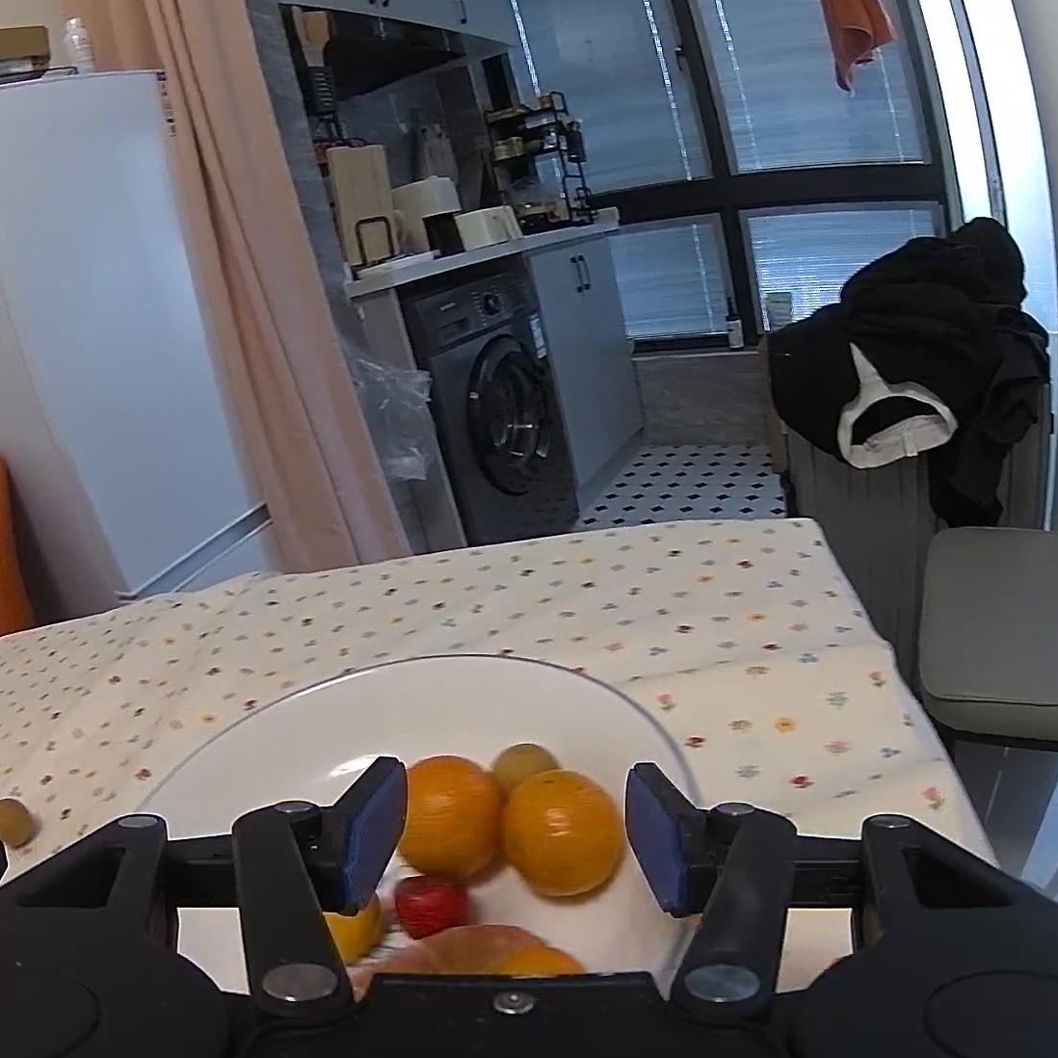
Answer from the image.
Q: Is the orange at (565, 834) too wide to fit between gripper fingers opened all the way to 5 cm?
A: No.
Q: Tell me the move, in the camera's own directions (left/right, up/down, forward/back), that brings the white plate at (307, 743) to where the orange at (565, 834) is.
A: Right 10.0 cm / down 1.0 cm / back 8.2 cm.
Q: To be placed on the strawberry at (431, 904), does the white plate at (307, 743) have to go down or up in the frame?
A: Down.
